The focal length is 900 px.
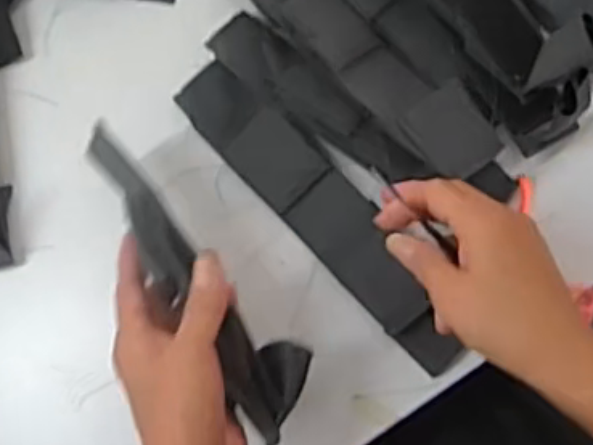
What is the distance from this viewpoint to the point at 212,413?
432 millimetres

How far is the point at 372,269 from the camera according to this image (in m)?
0.528

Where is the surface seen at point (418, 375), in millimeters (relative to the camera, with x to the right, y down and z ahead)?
(70, 88, 518)

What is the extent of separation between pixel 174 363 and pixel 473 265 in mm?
149

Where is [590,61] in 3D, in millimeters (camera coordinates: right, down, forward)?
(163, -89, 494)

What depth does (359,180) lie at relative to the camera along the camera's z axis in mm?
527

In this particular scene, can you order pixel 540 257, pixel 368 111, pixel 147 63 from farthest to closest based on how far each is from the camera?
pixel 147 63
pixel 368 111
pixel 540 257

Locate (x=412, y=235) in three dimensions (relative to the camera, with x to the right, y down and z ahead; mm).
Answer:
(59, 7, 458)

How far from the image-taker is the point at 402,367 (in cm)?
51.9

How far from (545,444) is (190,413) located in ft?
0.821

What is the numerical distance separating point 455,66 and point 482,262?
15.1 cm

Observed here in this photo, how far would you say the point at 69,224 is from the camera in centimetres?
56.3

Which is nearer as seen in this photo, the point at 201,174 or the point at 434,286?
the point at 434,286

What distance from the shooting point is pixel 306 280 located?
0.534 meters

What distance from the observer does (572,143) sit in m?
0.531

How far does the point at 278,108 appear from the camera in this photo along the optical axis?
1.760 feet

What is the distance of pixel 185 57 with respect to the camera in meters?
0.568

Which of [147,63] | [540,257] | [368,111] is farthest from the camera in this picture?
[147,63]

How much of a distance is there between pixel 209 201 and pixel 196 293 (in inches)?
4.19

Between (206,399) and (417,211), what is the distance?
0.457 feet

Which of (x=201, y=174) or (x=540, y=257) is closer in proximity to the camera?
(x=540, y=257)

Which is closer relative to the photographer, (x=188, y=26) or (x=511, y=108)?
(x=511, y=108)

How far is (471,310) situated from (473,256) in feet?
0.084
